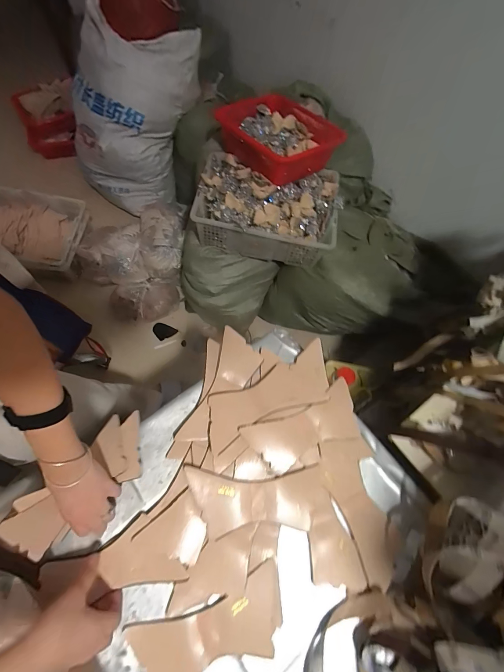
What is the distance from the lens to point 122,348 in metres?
1.318

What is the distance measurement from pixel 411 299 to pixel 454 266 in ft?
0.843

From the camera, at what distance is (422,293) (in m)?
1.142

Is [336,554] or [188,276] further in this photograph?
[188,276]

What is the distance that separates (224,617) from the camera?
46.9 cm

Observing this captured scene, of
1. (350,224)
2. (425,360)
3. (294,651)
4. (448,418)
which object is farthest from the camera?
(350,224)

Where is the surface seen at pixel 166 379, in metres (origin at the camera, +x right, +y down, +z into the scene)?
(-0.377, 0.182, 1.299)

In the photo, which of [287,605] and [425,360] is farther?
[425,360]

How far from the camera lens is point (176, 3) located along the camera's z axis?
41.77 inches

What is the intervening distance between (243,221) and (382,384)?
2.167 ft

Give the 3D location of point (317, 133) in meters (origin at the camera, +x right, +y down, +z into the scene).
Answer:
(0.221, -0.705, 1.017)

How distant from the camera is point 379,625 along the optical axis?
0.472m

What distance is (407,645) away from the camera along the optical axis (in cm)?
45.3

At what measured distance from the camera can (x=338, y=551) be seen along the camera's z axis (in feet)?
1.704

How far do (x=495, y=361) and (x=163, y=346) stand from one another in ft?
3.720

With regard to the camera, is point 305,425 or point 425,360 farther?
point 425,360

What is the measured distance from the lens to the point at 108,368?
49.85 inches

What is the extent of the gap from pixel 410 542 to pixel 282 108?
123.2 cm

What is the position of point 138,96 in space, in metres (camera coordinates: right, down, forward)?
(-0.481, -1.007, 1.165)

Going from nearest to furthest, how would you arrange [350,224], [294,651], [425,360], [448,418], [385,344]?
[294,651]
[448,418]
[425,360]
[350,224]
[385,344]

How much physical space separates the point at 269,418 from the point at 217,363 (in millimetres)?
141

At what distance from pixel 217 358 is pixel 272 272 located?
0.712 meters

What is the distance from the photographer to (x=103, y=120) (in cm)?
118.7
